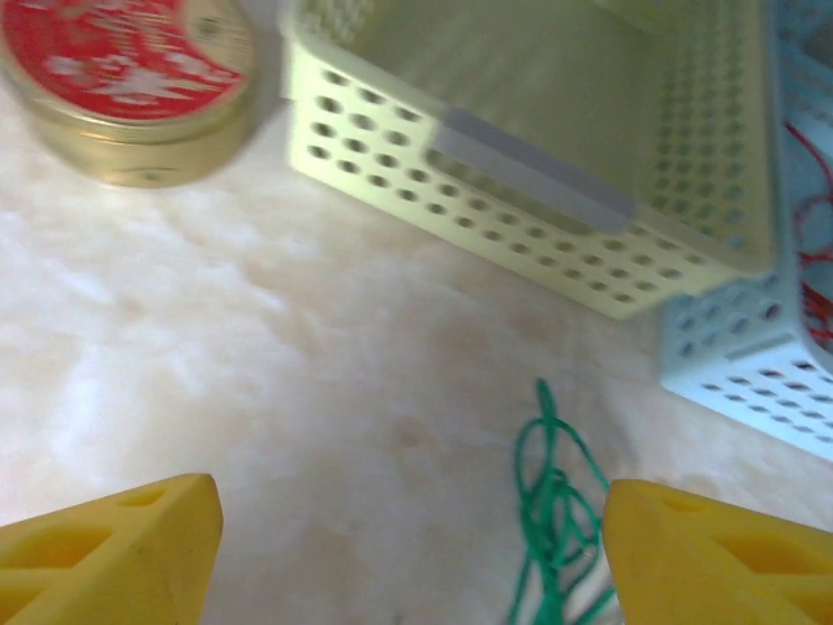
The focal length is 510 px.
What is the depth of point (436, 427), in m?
0.221
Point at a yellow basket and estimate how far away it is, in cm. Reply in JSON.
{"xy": [579, 142], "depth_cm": 31.7}
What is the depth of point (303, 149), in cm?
22.7
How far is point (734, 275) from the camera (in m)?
0.205
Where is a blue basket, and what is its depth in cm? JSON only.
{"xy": [742, 354], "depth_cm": 21.7}
